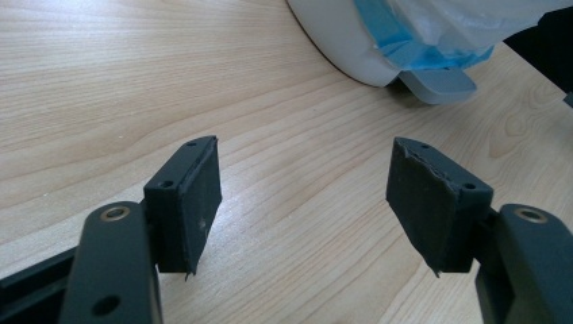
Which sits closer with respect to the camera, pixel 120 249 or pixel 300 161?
pixel 120 249

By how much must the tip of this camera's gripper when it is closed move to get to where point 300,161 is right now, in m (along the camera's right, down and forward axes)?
(-0.001, -0.007, 0.061)

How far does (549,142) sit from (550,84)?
168 millimetres

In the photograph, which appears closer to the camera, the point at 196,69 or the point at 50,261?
the point at 50,261

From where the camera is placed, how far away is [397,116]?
0.23 m

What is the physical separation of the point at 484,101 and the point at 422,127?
123mm

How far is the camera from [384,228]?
0.551ft

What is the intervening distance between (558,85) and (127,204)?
0.61 meters

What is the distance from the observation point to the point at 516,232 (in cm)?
6.3

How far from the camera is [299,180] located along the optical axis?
0.17 m

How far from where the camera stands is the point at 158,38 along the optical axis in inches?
7.41

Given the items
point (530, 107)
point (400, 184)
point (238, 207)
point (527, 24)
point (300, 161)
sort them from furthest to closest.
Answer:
point (530, 107) > point (527, 24) > point (300, 161) > point (238, 207) > point (400, 184)

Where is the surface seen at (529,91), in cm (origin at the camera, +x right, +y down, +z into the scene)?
(30.7, -8.9, 36.5)

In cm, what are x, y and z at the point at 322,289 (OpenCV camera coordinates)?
(1.7, 6.0, 13.6)

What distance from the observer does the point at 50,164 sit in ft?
0.41

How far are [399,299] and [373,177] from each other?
0.07 meters

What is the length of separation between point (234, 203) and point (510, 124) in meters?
0.30

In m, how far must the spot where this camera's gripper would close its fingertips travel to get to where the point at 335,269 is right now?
0.06

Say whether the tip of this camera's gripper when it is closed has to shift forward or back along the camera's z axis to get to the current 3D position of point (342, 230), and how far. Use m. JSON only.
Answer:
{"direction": "forward", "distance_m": 0.045}

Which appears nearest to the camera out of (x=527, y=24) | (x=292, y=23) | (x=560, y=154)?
(x=527, y=24)

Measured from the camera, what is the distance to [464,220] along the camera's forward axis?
7.5 cm

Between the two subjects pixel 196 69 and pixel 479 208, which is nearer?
pixel 479 208

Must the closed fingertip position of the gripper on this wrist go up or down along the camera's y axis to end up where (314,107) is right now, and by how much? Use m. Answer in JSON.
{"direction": "up", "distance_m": 0.044}

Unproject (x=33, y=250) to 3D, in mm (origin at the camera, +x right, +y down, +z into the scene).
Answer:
(-92, 33, 107)

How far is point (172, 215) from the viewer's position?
0.07m

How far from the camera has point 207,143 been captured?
9.9 cm

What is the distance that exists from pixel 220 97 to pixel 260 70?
1.66 inches
